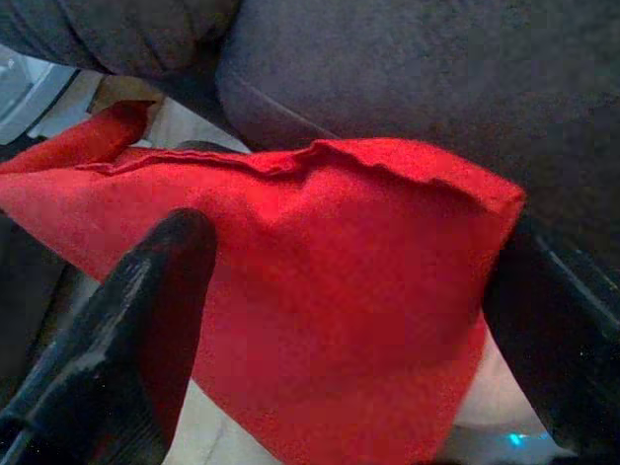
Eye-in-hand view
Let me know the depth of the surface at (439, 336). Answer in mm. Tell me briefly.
98 millimeters or so.
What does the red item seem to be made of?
Woven fabric
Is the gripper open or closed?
Open, with its fingers apart
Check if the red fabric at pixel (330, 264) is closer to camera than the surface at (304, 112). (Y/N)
Y
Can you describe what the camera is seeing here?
A piece of bright red cloth hangs in front of the camera, between two black gripper fingers. Behind it is a dark grey, padded surface that looks like upholstered furniture, with a pale floor partly visible below. A small blue-green light glows near the bottom right.
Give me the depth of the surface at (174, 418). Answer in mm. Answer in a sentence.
It's about 75 millimeters away.
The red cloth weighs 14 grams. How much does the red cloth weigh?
The red cloth weighs 14 grams.
